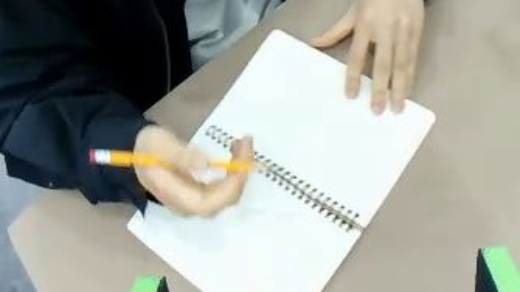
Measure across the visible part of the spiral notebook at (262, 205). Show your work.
True span ≈ 25.3 cm
Edge pixels: (200, 290), (345, 96)
Span in pixels = √((345 − 200)² + (290 − 96)²) = 242 px
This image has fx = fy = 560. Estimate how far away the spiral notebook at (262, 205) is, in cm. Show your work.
Depth = focal length × true span ÷ span in pixels = 560 × 25.3 ÷ 242 = 58.5 cm
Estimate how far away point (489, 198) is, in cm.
52.6
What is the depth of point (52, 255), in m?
0.59
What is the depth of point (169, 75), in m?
0.74
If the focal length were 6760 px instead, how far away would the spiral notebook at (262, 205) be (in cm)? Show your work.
Depth = focal length × true span ÷ span in pixels = 6760 × 25.3 ÷ 242 = 706.7 cm
